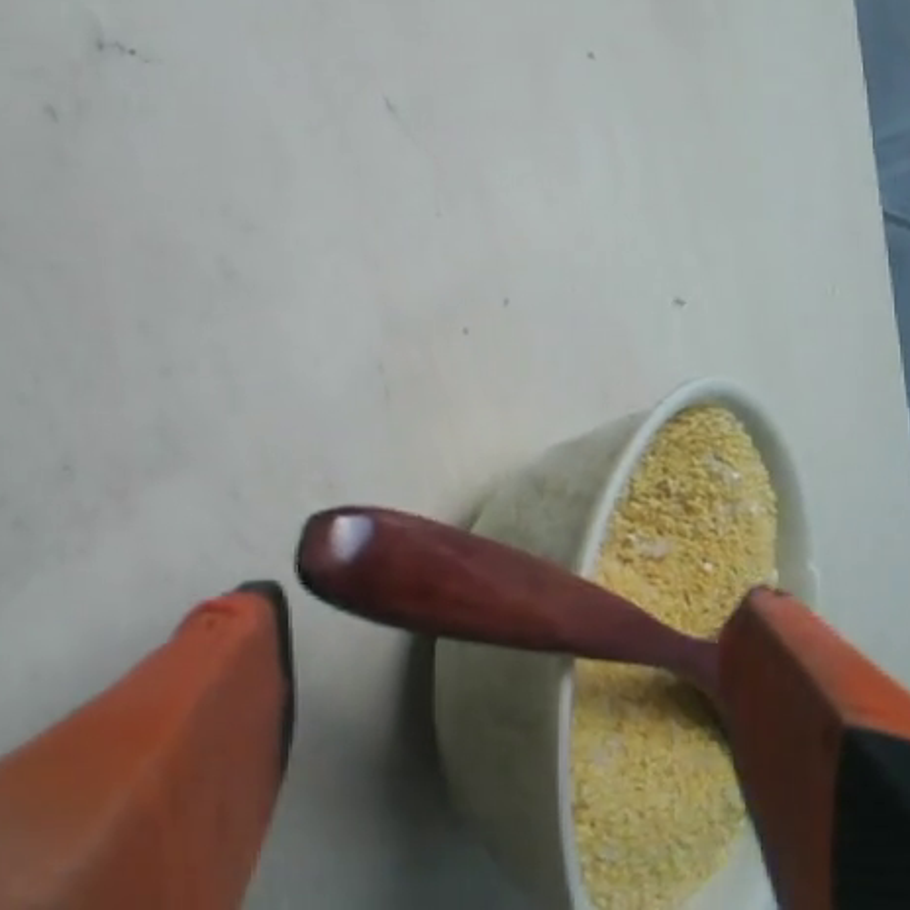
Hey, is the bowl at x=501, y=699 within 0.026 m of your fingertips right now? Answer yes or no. no
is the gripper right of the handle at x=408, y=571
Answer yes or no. yes
